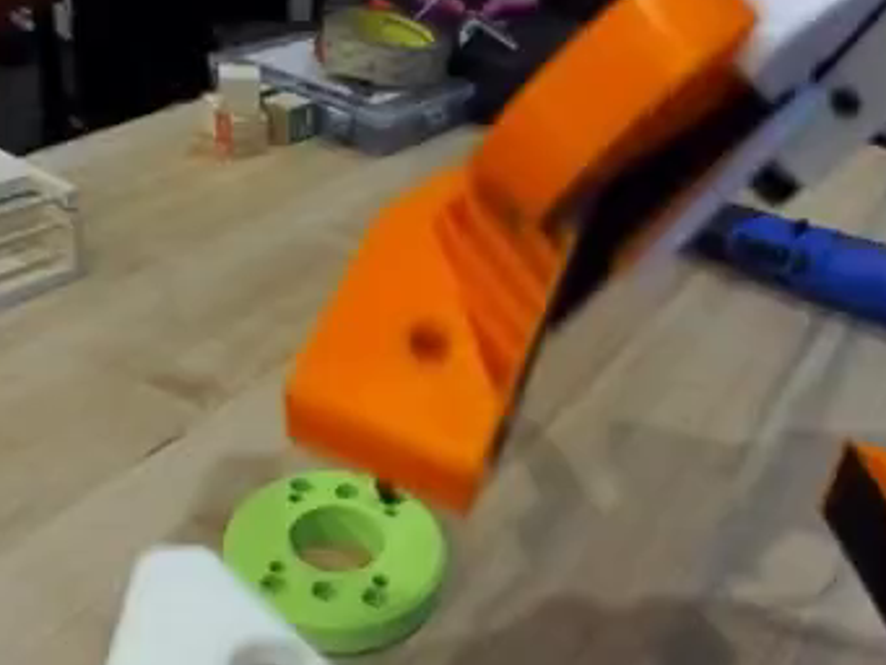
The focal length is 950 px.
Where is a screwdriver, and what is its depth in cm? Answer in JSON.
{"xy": [858, 266], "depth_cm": 58.7}
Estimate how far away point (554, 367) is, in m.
0.53
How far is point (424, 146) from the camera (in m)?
0.77
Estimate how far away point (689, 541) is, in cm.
42.2
